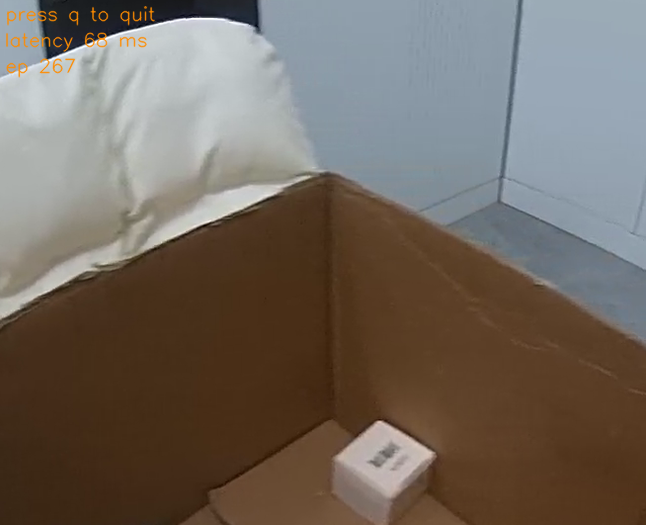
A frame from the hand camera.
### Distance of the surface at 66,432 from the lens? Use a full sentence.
In camera coordinates, the surface at 66,432 has a depth of 307 millimetres.

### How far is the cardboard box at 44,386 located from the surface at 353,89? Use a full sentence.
The segment joining the cardboard box at 44,386 and the surface at 353,89 has a length of 1023 millimetres.

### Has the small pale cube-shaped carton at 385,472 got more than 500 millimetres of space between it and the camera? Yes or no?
no

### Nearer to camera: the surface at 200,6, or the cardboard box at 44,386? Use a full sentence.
Of the surface at 200,6 and the cardboard box at 44,386, the lower depth value goes to the cardboard box at 44,386.

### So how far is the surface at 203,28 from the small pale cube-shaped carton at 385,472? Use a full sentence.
distance from the surface at 203,28 to the small pale cube-shaped carton at 385,472 is roughly 416 millimetres

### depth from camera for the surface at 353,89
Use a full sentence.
Along the camera's viewing axis, the surface at 353,89 is 1204 millimetres out.

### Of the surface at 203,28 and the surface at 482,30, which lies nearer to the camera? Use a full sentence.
Depth-wise, of the surface at 203,28 and the surface at 482,30, the nearer is the surface at 203,28.

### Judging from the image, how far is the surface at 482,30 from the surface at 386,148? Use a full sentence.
The Euclidean distance from the surface at 482,30 to the surface at 386,148 measures 387 millimetres.

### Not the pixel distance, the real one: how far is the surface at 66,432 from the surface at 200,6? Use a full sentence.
Measured in 3D, the distance from the surface at 66,432 to the surface at 200,6 is 805 millimetres.

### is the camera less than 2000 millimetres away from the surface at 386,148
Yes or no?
yes

